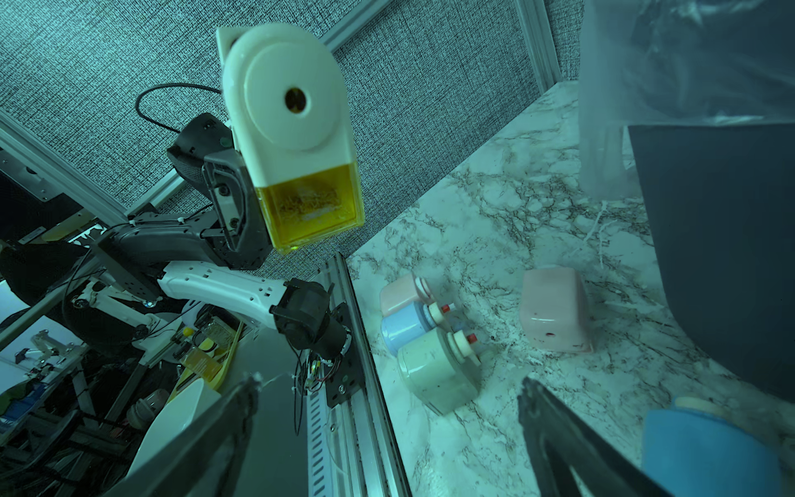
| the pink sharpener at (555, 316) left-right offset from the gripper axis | Right by 15.8 cm |
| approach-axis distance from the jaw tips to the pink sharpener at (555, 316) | 14.5 cm |
